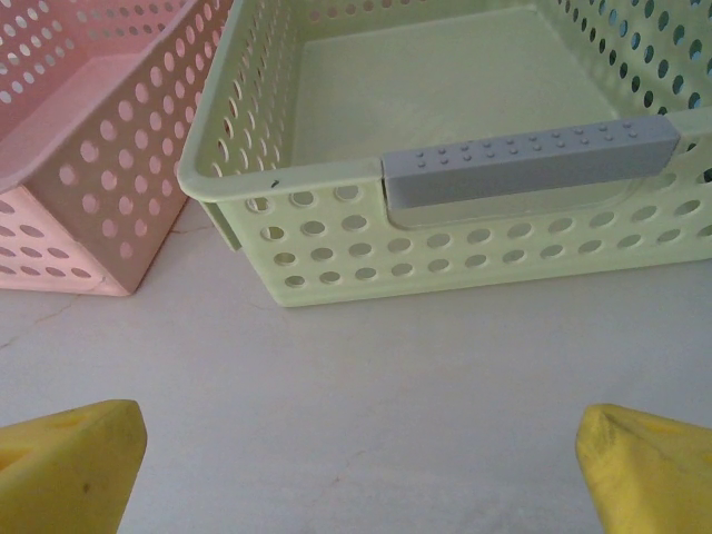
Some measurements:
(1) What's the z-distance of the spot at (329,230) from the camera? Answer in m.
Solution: Its depth is about 0.154 meters.
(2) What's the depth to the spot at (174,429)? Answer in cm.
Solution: It's 17.3 centimeters away.
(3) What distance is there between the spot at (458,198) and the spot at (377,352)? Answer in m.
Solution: About 0.076 meters, straight-line.
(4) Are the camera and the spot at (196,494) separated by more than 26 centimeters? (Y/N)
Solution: N
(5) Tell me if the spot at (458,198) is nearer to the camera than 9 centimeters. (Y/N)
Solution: N
